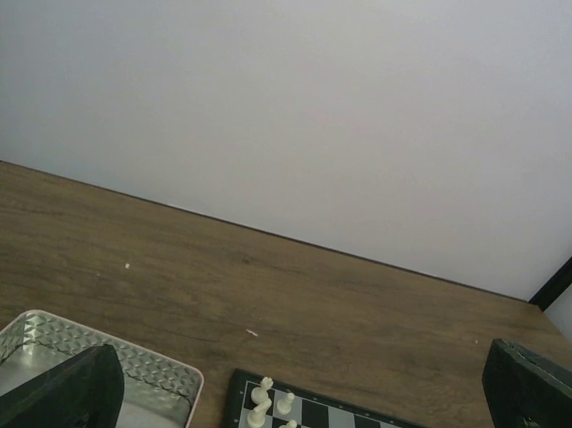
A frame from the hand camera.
How far is it from the spot at pixel (433, 379) over to the spot at pixel (483, 1)? I need it in inches. -> 22.1
depth check: the spot at pixel (441, 269) vs the spot at pixel (367, 381), which is farther -> spot at pixel (441, 269)
ok so the spot at pixel (210, 375) and the spot at pixel (514, 72), which one is further away from the camera in this shot -> spot at pixel (514, 72)
How far back from the lens is the spot at pixel (483, 1)? I need it in inches. -> 22.7
